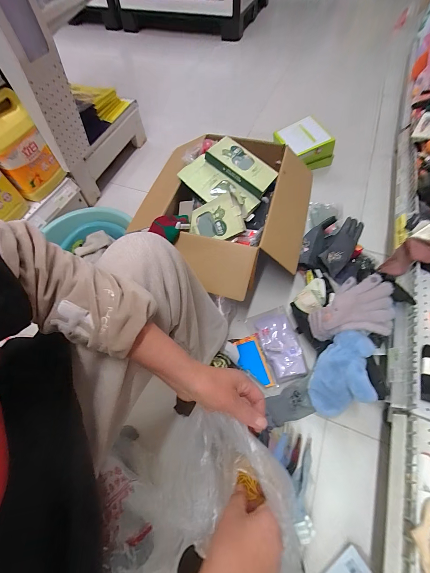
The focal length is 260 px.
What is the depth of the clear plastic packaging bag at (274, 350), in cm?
74.9
